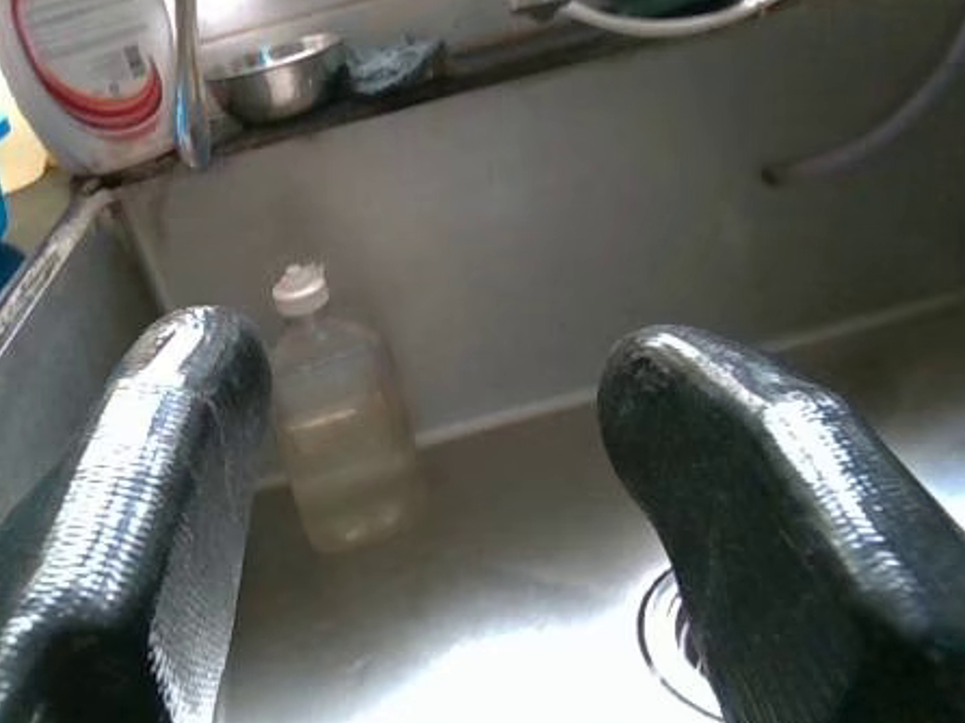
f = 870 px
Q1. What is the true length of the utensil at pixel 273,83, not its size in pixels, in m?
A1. roughly 0.078 m

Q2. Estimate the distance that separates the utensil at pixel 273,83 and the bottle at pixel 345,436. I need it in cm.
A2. roughly 20.6 cm

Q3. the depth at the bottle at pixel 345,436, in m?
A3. roughly 0.503 m

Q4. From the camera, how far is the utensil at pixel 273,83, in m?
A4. roughly 0.485 m

